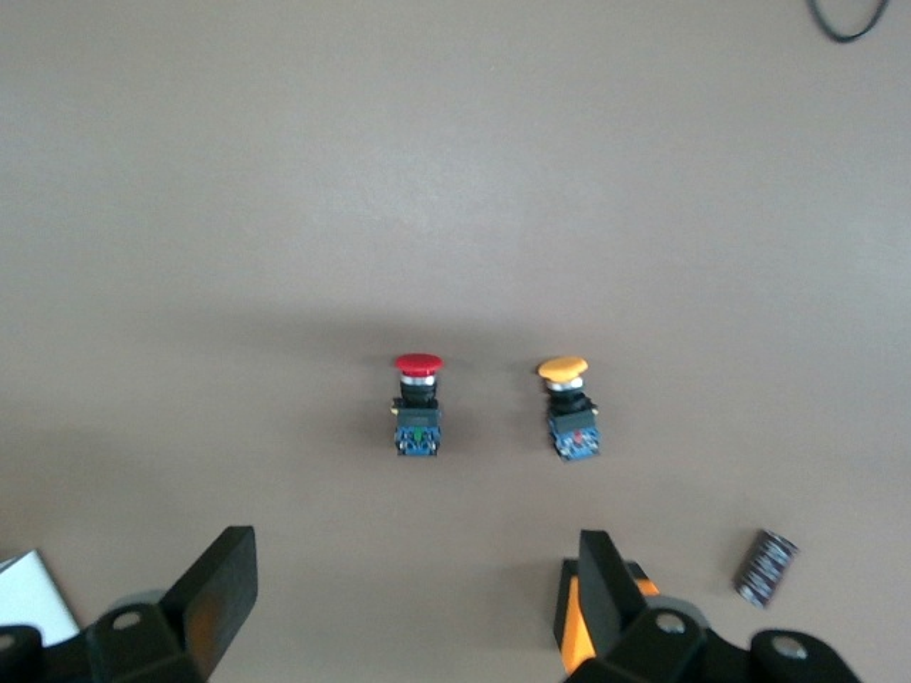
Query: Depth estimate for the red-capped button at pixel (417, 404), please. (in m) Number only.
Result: 0.440
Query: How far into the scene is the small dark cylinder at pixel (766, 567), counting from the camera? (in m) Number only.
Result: 0.484
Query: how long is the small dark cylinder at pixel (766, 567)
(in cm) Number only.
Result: 6.4
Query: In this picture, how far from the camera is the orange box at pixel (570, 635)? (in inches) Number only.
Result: 18.0
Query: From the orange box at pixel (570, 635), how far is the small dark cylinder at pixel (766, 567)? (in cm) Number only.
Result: 18.8
